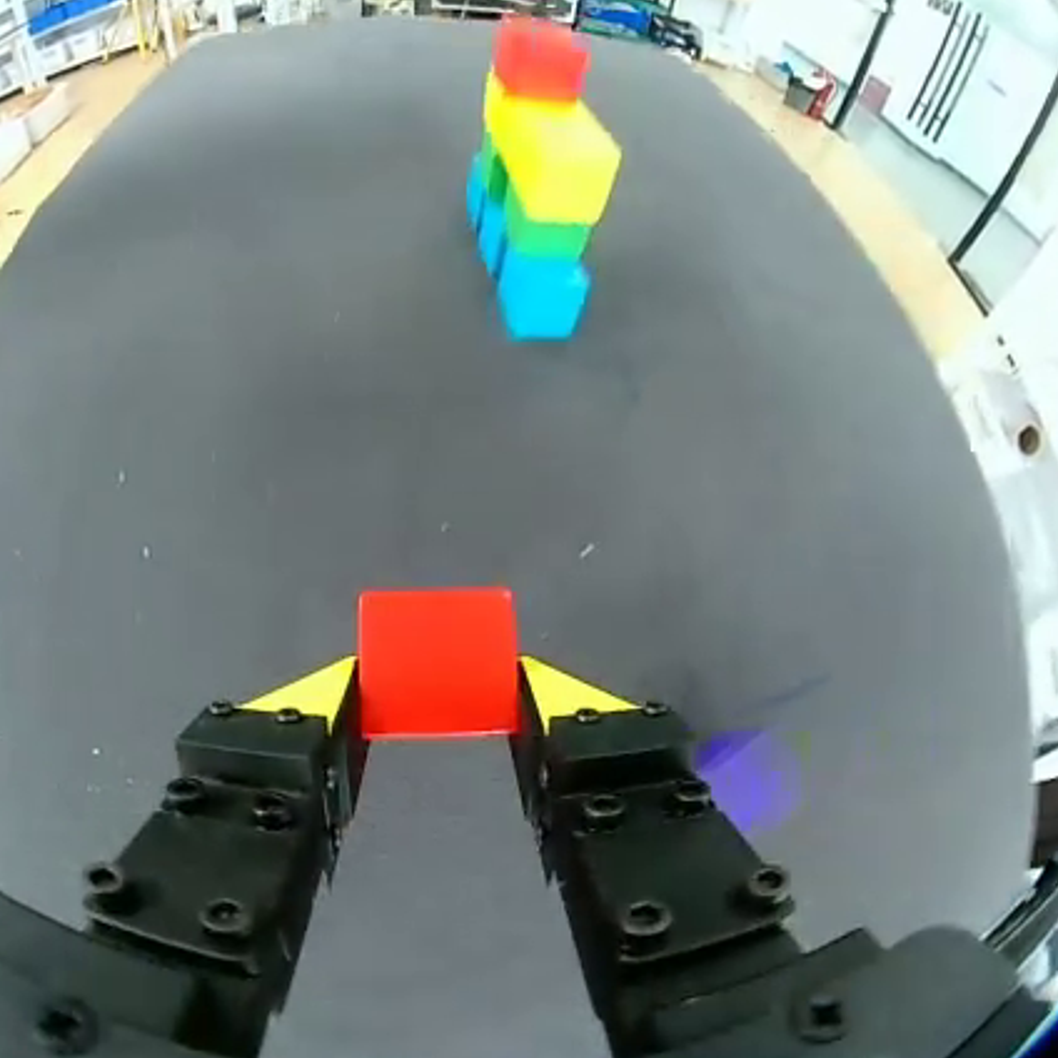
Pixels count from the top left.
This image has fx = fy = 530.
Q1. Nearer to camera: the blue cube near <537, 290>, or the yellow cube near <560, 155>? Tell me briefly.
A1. The yellow cube, by the look of it.

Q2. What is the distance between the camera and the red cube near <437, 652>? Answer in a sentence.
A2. The red cube near <437, 652> sits about 10.1 cm away.

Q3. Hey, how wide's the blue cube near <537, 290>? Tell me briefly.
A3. Close to 3.7 cm.

